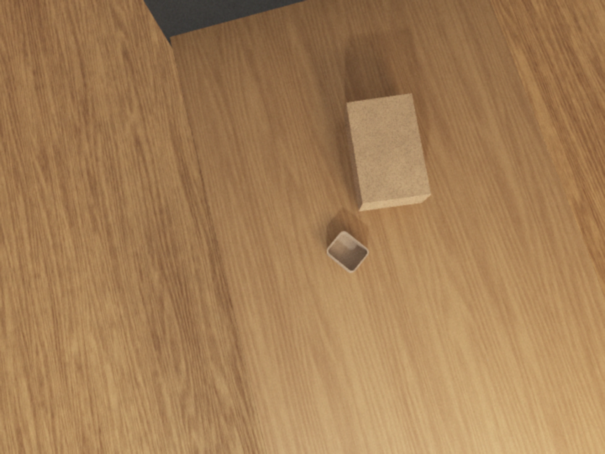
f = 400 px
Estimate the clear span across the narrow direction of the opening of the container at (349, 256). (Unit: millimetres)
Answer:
approx. 64 millimetres
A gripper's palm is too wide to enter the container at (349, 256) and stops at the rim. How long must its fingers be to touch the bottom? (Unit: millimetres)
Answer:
approx. 29 millimetres
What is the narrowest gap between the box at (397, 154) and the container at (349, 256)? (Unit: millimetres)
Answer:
approx. 67 millimetres
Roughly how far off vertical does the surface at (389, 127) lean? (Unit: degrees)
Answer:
approx. 90°
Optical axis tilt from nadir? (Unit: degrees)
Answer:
approx. 9°
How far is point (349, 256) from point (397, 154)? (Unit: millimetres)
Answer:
approx. 272 millimetres
